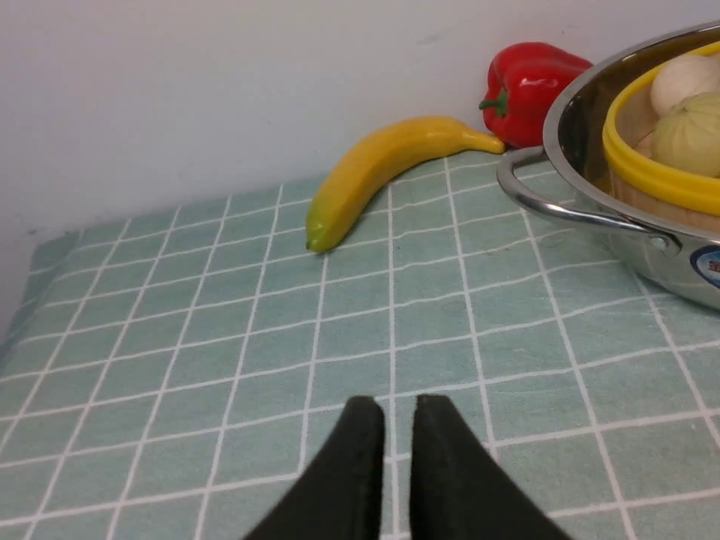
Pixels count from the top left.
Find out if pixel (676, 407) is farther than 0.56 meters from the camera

nope

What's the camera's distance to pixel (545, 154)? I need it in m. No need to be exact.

approx. 0.39 meters

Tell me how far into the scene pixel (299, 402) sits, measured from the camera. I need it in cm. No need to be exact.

approx. 37 centimeters

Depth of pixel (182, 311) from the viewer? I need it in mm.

approx. 484 millimeters

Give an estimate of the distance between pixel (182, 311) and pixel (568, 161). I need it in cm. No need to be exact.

approx. 28 centimeters

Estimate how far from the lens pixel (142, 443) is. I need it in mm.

approx. 381 millimeters

